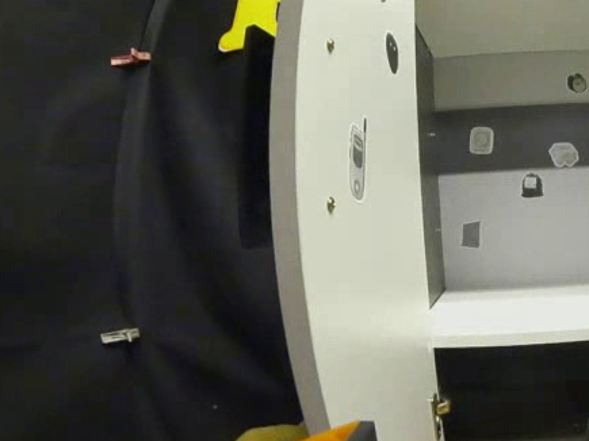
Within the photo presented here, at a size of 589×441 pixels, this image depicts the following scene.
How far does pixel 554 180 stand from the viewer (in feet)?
1.909

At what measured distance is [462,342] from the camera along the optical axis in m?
0.397

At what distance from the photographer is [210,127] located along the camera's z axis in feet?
3.276

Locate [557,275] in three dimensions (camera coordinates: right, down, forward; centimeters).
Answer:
(40.7, 10.2, 58.4)

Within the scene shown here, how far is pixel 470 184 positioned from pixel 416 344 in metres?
0.390

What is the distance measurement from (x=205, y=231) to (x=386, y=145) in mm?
736

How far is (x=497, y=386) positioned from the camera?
0.597m

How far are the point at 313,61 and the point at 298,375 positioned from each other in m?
0.175

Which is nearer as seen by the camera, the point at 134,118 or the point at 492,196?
the point at 492,196

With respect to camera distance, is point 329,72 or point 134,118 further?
point 134,118

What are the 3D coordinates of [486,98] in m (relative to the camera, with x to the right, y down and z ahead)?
(0.299, -0.232, 0.628)

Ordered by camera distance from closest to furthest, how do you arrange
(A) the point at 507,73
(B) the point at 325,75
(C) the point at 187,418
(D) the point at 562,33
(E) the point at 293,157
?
(E) the point at 293,157 → (B) the point at 325,75 → (D) the point at 562,33 → (A) the point at 507,73 → (C) the point at 187,418

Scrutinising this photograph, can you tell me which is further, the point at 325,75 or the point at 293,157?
the point at 325,75

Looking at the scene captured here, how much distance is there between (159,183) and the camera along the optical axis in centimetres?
103.7

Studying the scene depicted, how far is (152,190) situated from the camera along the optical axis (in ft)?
3.385

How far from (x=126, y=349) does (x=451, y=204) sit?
32.43 inches

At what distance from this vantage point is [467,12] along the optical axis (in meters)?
0.487

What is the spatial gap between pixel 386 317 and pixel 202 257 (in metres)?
0.757

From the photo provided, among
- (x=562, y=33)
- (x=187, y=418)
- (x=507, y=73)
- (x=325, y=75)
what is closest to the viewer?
(x=325, y=75)

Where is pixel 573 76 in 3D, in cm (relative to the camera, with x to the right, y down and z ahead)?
(42.9, -27.8, 55.9)

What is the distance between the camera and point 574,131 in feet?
1.846

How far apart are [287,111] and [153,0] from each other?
119.9cm

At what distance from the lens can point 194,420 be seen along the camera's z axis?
97.4cm
